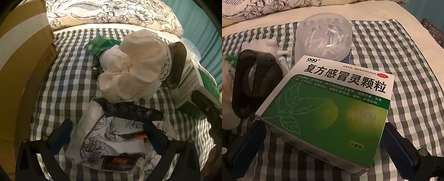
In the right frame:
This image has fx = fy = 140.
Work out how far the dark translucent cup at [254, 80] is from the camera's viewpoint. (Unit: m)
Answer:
0.12
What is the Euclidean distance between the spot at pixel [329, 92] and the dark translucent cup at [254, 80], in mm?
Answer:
77
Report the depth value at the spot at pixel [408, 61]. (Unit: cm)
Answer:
22
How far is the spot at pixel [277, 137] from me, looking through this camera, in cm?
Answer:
15
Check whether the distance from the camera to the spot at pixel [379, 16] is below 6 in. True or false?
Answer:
False
